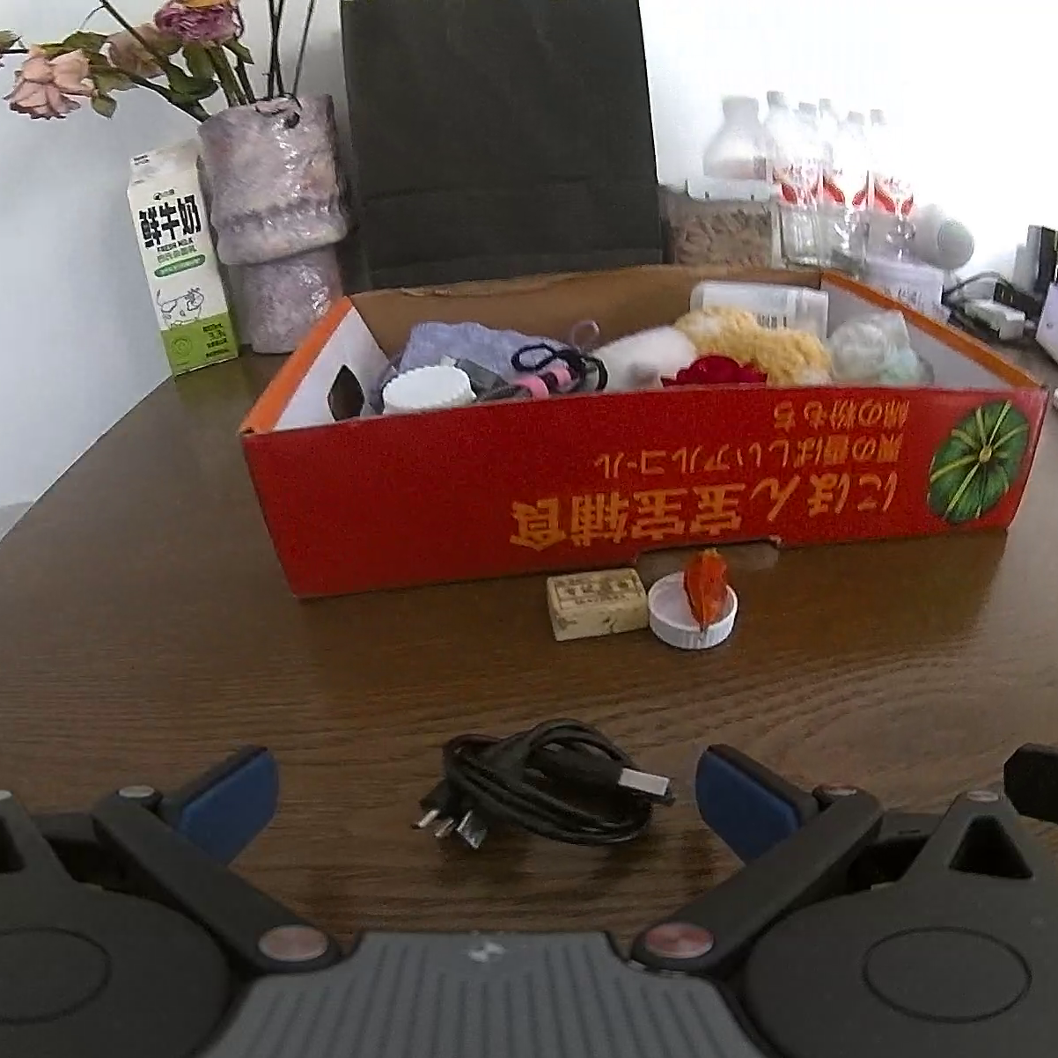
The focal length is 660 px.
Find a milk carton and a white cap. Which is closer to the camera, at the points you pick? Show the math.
Milk carton: at (168, 216), depth ≈ 48.9 cm
White cap: at (432, 387), depth ≈ 26.6 cm
Comparison: 26.6 < 48.9
Closer to the camera: white cap
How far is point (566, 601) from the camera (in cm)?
21.3
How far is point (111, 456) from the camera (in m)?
0.42
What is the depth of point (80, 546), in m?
0.32
